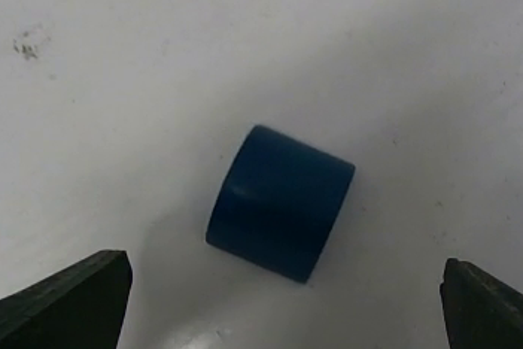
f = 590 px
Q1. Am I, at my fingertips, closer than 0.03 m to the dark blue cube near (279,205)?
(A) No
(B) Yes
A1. (B) Yes

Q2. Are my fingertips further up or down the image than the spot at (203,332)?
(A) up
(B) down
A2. (A) up

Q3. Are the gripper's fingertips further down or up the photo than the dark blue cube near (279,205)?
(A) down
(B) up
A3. (A) down

